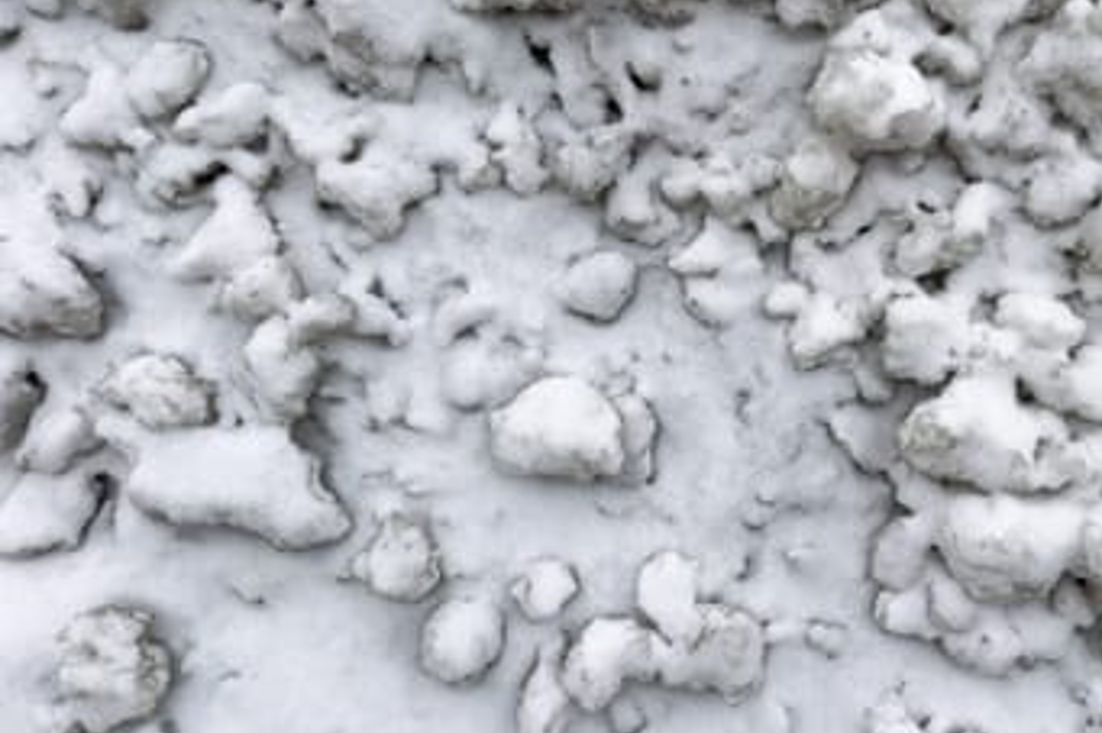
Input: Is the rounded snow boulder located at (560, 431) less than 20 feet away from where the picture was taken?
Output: yes
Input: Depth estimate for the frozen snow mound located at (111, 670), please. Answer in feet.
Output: 7.6
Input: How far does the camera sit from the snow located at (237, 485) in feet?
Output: 7.7
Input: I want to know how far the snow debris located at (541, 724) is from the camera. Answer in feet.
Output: 7.7
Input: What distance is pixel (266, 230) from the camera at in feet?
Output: 8.0
